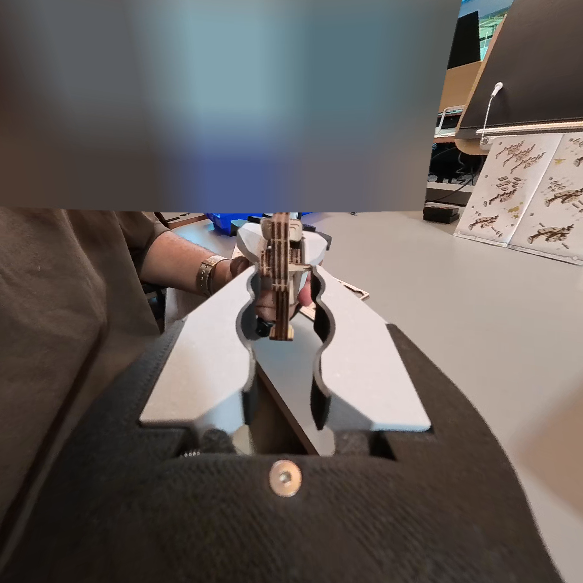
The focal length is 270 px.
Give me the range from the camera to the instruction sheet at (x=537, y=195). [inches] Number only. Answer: 15.9
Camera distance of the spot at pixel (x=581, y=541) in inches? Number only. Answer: 5.8
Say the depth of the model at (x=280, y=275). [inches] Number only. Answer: 5.9
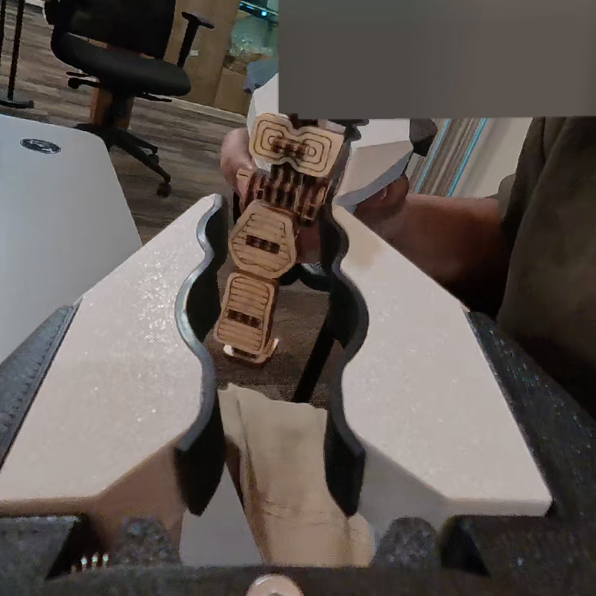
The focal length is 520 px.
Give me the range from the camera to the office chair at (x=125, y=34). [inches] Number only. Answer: 87.8
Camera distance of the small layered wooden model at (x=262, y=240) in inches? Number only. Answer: 5.4
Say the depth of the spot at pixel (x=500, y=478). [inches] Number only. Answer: 2.7
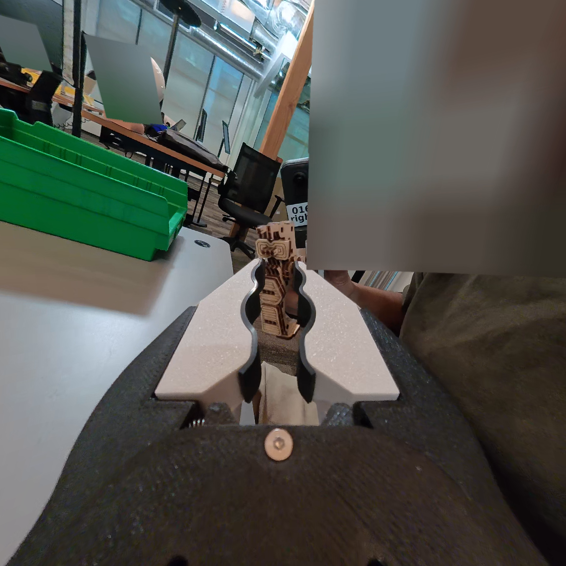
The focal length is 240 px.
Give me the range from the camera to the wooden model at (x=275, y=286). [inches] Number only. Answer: 6.0
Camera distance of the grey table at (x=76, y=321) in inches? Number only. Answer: 8.5
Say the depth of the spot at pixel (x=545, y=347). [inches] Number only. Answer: 6.0
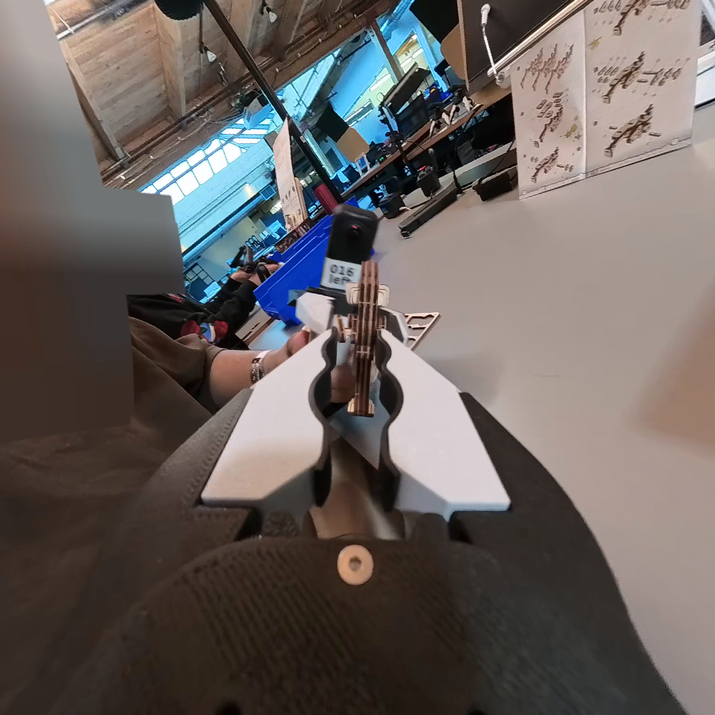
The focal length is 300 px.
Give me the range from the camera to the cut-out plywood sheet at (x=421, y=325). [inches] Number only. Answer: 14.0
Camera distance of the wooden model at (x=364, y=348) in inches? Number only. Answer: 6.0
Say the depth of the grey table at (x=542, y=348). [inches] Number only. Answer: 8.9
